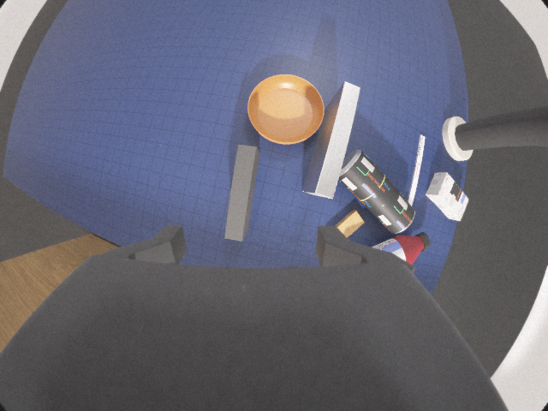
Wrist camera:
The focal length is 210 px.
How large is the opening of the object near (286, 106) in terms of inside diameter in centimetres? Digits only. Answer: 10.4
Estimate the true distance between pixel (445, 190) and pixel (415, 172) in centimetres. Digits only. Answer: 6.5
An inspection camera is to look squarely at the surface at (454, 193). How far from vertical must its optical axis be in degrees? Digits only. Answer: 0
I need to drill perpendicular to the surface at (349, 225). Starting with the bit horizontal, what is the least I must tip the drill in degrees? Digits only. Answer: 90
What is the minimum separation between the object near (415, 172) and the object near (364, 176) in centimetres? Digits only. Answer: 1.4
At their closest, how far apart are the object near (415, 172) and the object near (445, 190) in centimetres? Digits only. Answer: 2.8
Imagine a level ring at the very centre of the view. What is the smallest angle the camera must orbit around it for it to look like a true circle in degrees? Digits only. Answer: 5
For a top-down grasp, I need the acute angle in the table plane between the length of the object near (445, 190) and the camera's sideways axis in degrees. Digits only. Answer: 33
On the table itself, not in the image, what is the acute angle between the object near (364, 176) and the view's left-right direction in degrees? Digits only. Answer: 41
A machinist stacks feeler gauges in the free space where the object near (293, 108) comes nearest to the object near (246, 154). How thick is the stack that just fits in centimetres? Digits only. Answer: 2.2
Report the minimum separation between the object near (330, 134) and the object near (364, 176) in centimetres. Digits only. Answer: 1.6
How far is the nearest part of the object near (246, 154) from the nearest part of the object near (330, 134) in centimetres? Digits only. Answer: 6.9
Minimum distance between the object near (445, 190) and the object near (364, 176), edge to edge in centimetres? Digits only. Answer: 6.0
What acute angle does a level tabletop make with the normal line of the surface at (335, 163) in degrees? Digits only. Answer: 90
